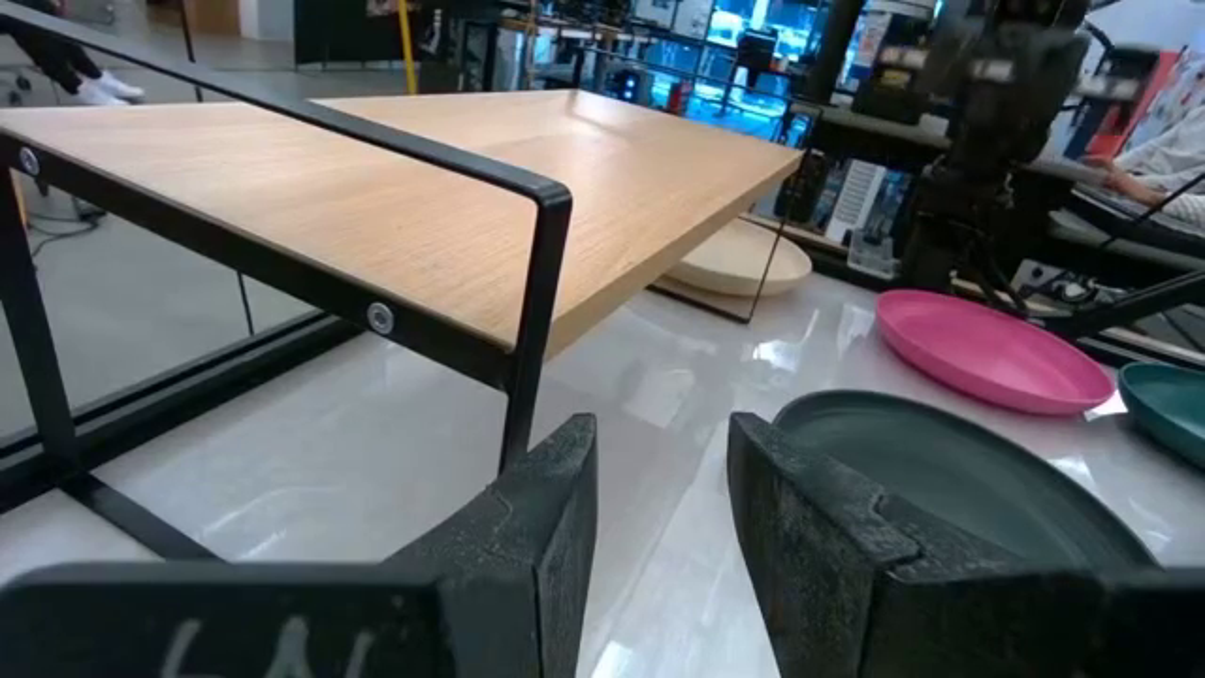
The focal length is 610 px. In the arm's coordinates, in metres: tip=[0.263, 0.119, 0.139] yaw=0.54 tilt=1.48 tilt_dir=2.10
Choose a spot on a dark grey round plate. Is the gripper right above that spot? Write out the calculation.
Dark grey round plate: at (931, 454)
Where the gripper would land: below the image
Offset right in the image ≈ 0.215 m
Offset up in the image ≈ 0.220 m
Image right, in the arm's axes = (cos(yaw), sin(yaw)) = (cos(0.54), sin(0.54)) = (0.858, 0.514)
Image up, in the arm's axes = (-sin(yaw), cos(yaw)) = (-0.514, 0.858)
Move = offset right × image right + offset up × image up = 0.215 × (0.858, 0.514) + 0.220 × (-0.514, 0.858) = (0.071, 0.299) m
Target = tip + move = (0.263, 0.119) + (0.071, 0.299) = (0.334, 0.418) m
Distance to move = √(0.071² + 0.299²) = 0.307 m
Lined up (within 0.02 m)? 0.307 ≥ 0.02, so no
